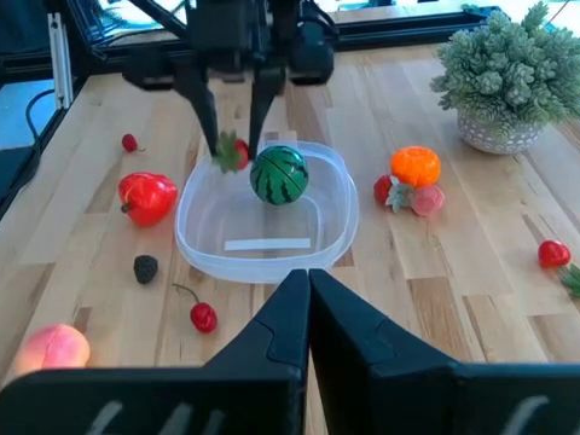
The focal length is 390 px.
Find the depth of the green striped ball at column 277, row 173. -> 38.6 cm.
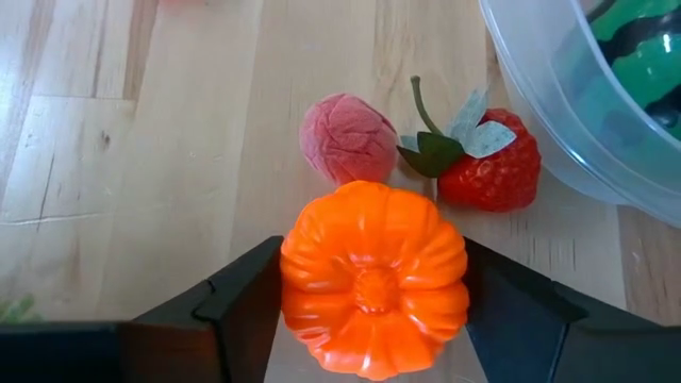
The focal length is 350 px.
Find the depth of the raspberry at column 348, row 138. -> 11.0 cm.
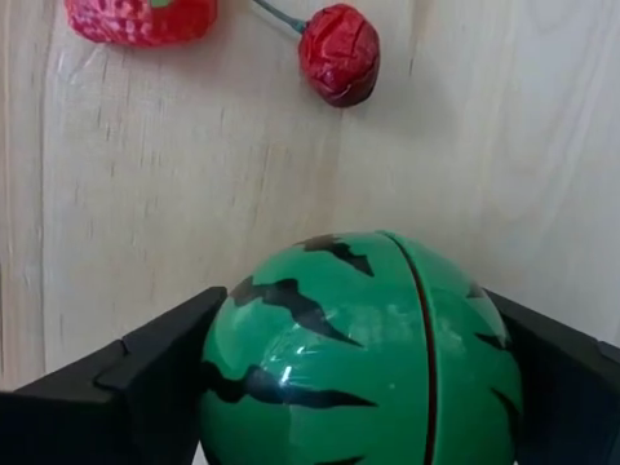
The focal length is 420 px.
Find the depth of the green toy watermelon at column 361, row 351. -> 6.2 cm.
